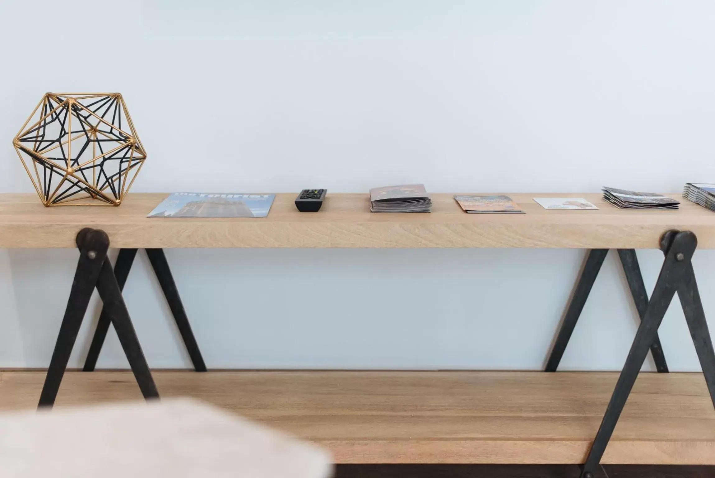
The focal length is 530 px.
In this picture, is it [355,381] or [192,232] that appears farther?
[355,381]

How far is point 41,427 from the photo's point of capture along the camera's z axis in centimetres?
41

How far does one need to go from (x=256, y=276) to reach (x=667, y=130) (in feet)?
4.01

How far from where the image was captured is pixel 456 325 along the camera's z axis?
5.27 feet

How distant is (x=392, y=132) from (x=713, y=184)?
2.83 feet

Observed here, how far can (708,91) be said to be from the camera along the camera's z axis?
56.0 inches

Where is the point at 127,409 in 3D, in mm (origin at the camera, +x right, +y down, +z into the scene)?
(-186, 138, 429)

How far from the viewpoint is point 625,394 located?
1.21 meters

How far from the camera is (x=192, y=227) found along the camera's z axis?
3.75ft

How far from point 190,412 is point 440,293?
1.22m

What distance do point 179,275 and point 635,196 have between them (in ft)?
4.15

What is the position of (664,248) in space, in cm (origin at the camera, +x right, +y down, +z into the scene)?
(66, 2, 114)

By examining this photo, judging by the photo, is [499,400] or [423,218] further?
[499,400]

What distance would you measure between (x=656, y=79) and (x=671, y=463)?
98 centimetres

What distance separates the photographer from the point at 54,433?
406 mm

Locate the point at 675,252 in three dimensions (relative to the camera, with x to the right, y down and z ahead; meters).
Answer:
(0.68, 0.03, 1.13)

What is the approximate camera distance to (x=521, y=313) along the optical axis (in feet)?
5.24

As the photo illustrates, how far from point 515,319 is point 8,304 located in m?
1.52

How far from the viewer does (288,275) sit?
1570 millimetres

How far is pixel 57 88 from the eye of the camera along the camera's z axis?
1410mm

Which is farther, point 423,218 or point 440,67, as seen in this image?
point 440,67
